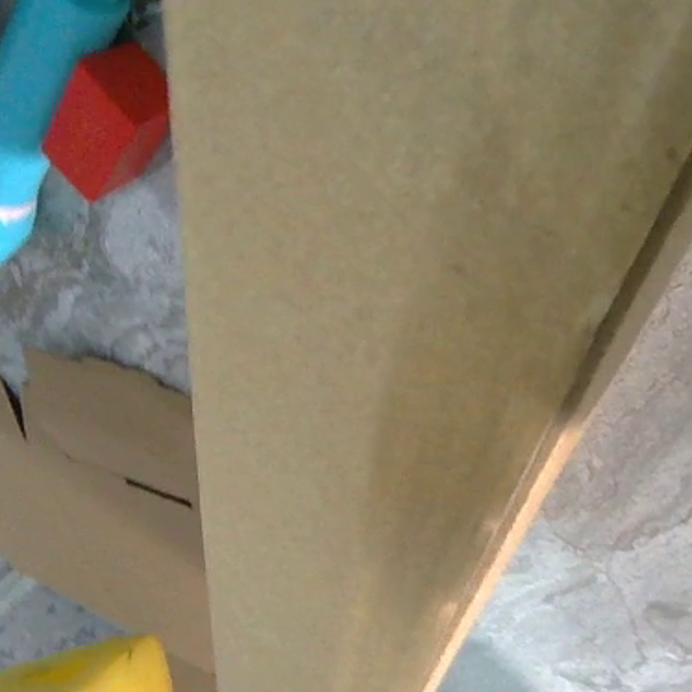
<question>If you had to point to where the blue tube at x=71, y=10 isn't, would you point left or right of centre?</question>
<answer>Right</answer>
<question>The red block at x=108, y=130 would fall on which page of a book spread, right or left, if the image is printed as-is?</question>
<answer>Left</answer>
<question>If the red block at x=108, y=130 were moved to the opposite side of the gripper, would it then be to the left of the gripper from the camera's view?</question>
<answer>No</answer>
